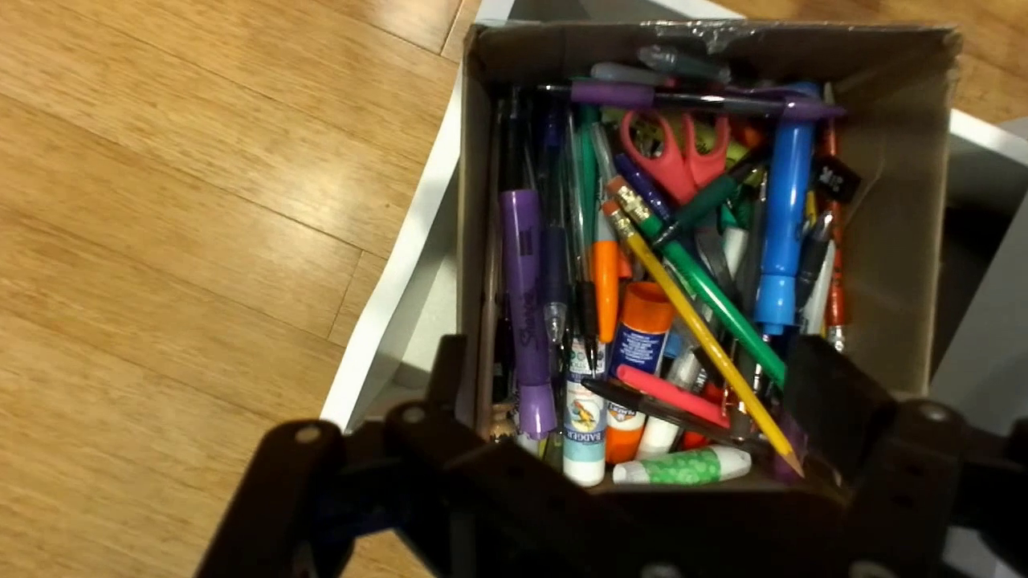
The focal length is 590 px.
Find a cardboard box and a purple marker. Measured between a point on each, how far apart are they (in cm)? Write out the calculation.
Cardboard box: pixel (899, 242), depth ≈ 26.5 cm
Purple marker: pixel (526, 306), depth ≈ 27.2 cm
Gap across the image ≈ 17.0 cm
Depth gap = 27.2 - 26.5 = 0.7 cm
Straight-line distance = √(gap across the image² + depth gap²) = √(17.0² + 0.7²) = 17.0 cm
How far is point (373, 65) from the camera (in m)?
0.765
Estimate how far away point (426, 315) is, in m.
0.469
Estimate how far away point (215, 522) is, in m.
0.845
